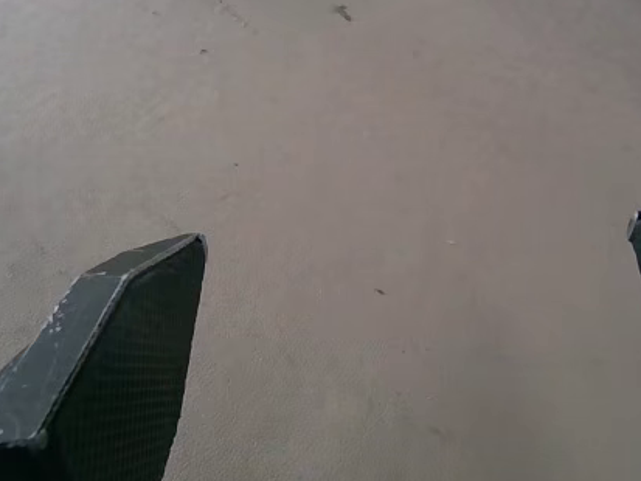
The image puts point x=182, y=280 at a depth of 9 centimetres.
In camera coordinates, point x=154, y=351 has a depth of 8 centimetres.
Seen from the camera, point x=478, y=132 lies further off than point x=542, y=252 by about 3 centimetres.
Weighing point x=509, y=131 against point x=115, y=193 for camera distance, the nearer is point x=115, y=193.
